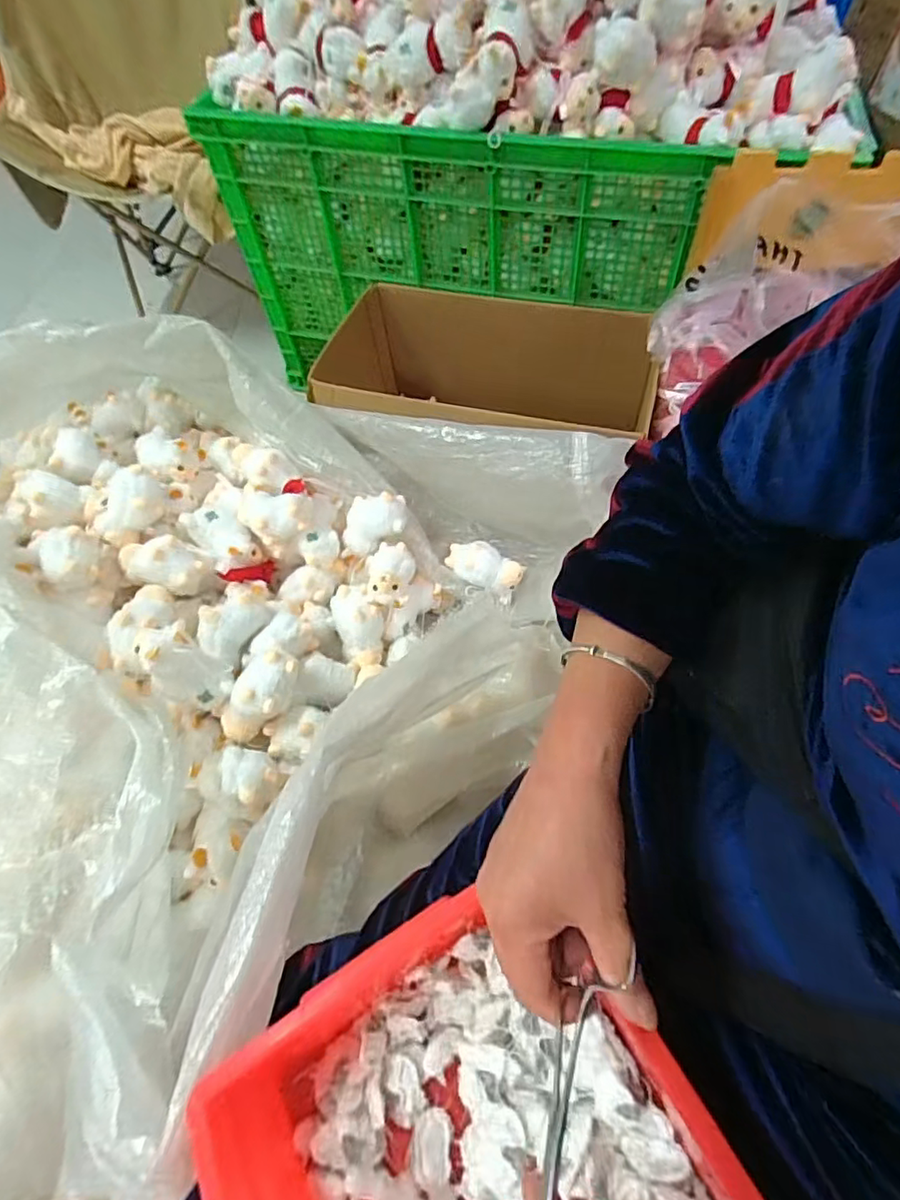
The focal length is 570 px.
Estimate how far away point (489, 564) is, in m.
0.877
